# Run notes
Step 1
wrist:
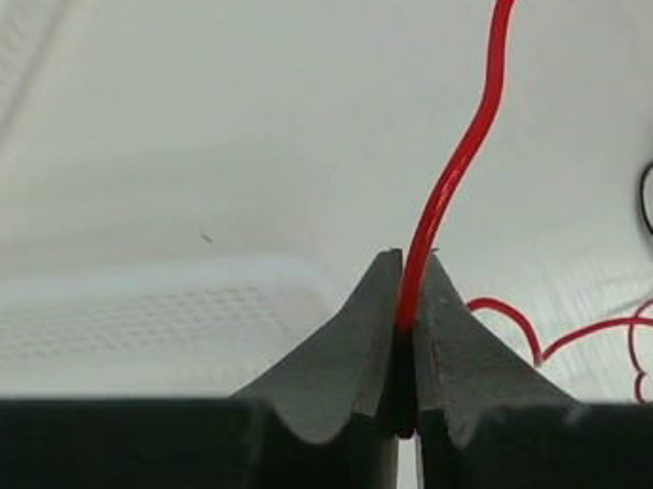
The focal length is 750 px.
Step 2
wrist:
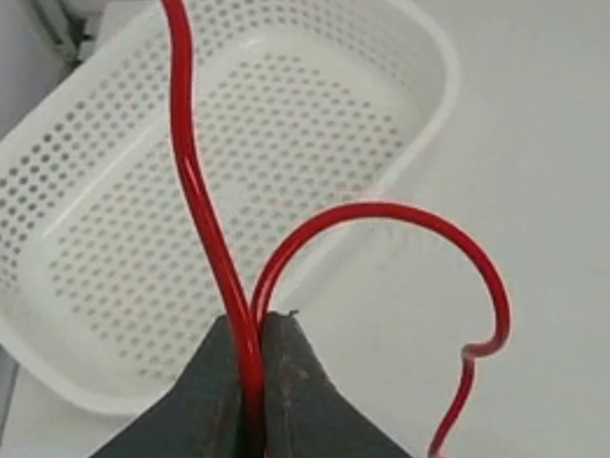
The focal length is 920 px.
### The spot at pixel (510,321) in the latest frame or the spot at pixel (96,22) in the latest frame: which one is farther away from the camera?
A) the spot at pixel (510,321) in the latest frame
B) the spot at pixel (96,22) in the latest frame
B) the spot at pixel (96,22) in the latest frame

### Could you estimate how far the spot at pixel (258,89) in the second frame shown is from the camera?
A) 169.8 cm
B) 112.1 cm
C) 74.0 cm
C) 74.0 cm

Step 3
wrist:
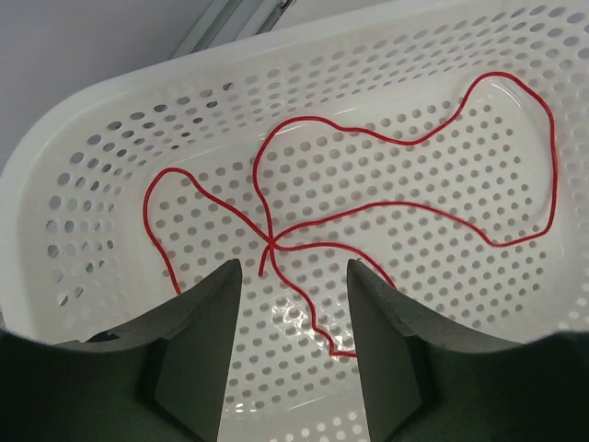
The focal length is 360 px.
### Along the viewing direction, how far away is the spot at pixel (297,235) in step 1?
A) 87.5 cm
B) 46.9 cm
B) 46.9 cm

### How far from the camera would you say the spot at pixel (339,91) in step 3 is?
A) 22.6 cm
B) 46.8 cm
A) 22.6 cm

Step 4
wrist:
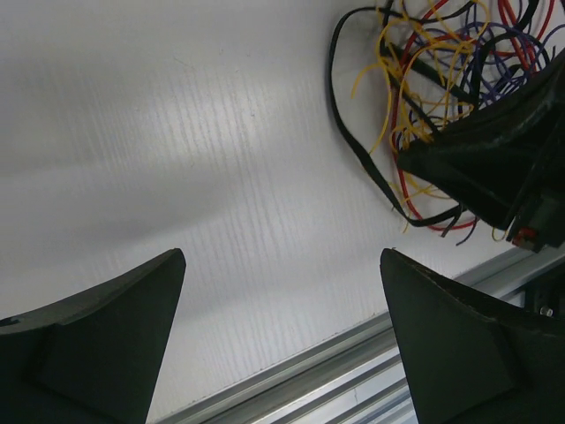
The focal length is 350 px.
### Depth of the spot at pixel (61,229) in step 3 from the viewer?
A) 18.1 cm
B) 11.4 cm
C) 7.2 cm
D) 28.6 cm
A) 18.1 cm

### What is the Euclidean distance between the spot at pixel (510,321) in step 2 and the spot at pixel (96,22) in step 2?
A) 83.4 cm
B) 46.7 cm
B) 46.7 cm

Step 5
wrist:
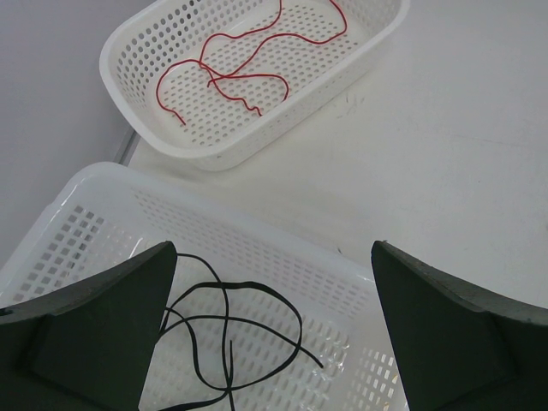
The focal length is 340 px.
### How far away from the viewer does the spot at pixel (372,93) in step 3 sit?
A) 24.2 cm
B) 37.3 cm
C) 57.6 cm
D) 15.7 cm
A) 24.2 cm

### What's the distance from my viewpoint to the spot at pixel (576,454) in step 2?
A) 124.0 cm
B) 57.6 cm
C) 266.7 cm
B) 57.6 cm

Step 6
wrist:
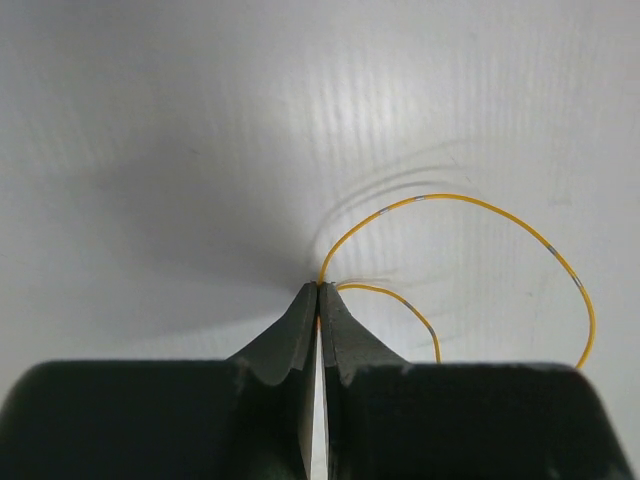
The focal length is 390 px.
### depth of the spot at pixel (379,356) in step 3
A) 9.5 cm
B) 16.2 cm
A) 9.5 cm

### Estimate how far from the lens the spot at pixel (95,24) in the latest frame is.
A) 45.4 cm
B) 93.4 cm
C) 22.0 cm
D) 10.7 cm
D) 10.7 cm

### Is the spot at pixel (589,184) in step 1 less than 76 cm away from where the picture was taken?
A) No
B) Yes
B) Yes

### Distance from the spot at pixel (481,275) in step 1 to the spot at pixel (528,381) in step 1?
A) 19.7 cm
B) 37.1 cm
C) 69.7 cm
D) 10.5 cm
B) 37.1 cm

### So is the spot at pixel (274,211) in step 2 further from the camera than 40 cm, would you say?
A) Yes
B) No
A) Yes

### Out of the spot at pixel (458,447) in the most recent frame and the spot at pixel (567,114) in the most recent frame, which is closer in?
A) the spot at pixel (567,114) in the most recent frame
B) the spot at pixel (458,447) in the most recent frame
B) the spot at pixel (458,447) in the most recent frame

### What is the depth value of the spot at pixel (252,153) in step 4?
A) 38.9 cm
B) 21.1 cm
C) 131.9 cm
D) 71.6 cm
B) 21.1 cm

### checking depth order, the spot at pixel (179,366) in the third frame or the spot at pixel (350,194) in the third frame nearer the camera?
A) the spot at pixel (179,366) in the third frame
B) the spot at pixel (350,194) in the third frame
A) the spot at pixel (179,366) in the third frame

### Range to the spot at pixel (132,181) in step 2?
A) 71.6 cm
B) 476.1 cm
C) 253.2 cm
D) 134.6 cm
A) 71.6 cm

